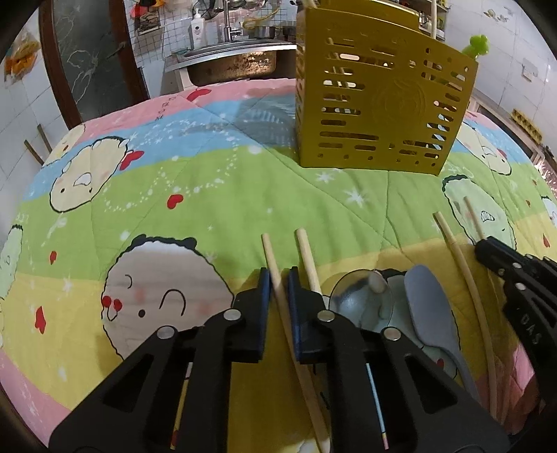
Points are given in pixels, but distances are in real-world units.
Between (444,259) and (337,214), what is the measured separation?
8.9 centimetres

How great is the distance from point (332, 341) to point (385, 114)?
15.6cm

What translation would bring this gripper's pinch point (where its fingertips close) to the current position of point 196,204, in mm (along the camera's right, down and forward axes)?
(-61, -48, 21)

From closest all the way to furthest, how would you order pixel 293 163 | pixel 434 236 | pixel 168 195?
pixel 434 236
pixel 168 195
pixel 293 163

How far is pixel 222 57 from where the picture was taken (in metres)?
0.710

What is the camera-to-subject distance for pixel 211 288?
0.117 m

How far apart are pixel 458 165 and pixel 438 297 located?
0.612 ft

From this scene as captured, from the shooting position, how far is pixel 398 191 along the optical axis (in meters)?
0.158

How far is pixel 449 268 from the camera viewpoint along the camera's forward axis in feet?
0.378

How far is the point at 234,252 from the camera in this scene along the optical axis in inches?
5.12

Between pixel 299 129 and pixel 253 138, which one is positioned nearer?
pixel 299 129

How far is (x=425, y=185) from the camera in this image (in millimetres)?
162

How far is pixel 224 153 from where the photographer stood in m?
0.183

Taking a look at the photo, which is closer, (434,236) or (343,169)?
(434,236)

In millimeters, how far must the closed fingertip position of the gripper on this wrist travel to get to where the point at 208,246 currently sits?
49

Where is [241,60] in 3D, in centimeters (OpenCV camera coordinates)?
(-16.6, -72.2, 75.8)

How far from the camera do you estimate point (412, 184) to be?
16.3 centimetres

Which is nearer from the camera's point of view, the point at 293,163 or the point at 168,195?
the point at 168,195

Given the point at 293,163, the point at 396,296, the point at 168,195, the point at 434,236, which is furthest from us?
the point at 293,163

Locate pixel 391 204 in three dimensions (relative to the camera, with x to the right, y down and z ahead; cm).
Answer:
(8.8, -1.4, 15.0)

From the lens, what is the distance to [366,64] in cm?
10.7

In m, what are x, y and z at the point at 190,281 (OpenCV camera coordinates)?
(-0.053, 0.036, 0.119)

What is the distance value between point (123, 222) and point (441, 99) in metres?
0.278

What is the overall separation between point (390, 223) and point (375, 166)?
0.062m

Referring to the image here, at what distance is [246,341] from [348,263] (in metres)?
0.080

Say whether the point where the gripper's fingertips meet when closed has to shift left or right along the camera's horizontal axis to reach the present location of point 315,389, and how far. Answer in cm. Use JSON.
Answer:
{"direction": "right", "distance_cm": 1.9}

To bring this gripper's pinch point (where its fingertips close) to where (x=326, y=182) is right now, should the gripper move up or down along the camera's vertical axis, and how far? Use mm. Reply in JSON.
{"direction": "up", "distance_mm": 66}
